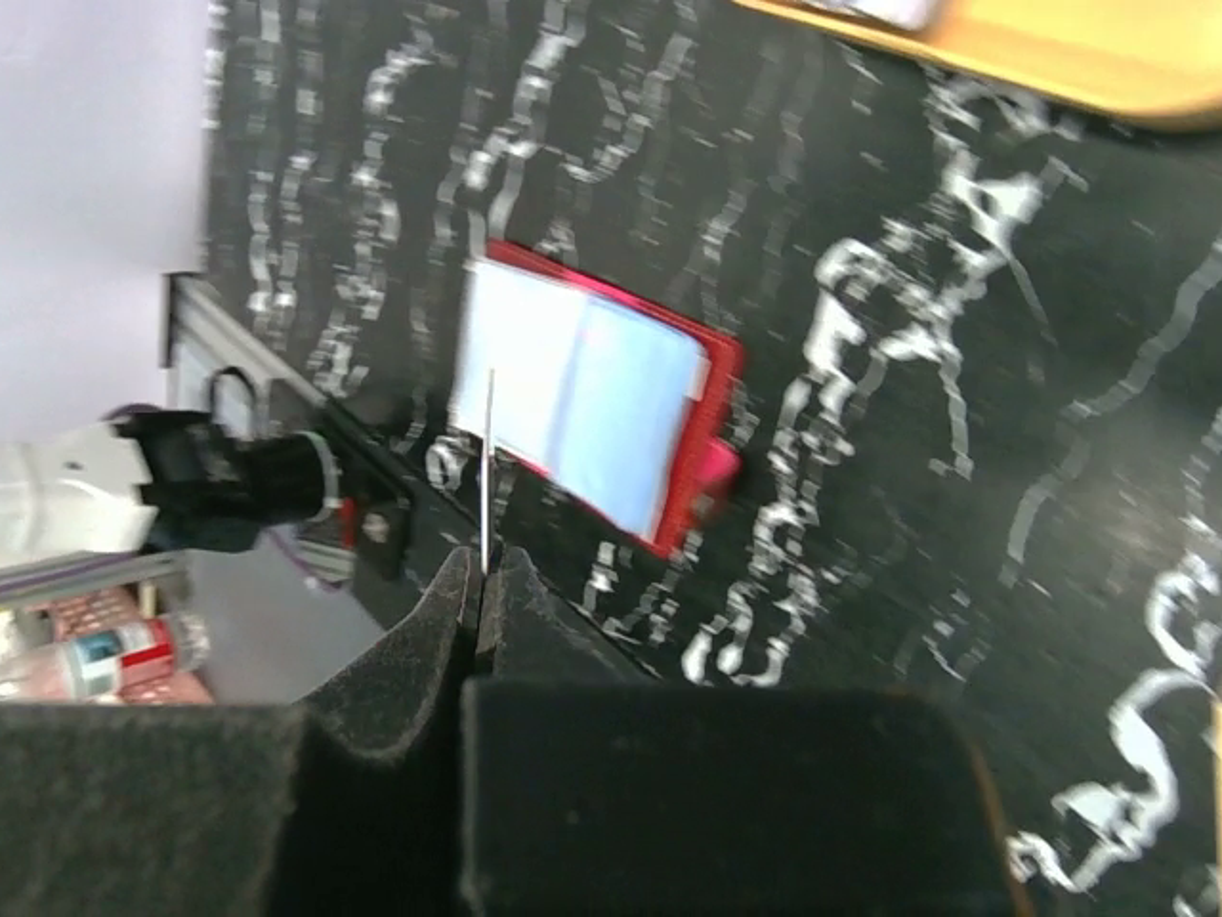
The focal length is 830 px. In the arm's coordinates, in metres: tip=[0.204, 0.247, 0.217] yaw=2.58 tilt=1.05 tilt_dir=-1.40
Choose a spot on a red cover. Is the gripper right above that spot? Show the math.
Red cover: at (722, 352)
Spot straight below the gripper: (950, 449)
Gap right in the picture ≈ -0.091 m
Gap up in the picture ≈ 0.032 m
Picture right, in the arm's axes = (cos(yaw), sin(yaw)) = (cos(2.58), sin(2.58)) = (-0.846, 0.533)
Picture up, in the arm's axes = (-sin(yaw), cos(yaw)) = (-0.533, -0.846)
Move = gap right × picture right + gap up × picture up = -0.091 × (-0.846, 0.533) + 0.032 × (-0.533, -0.846) = (0.060, -0.076) m
New position = tip + move = (0.204, 0.247) + (0.060, -0.076) = (0.264, 0.171) m
Length of the move = √(0.060² + (-0.076)²) = 0.097 m
Lined up (within 0.02 m)? 0.097 ≥ 0.02, so no
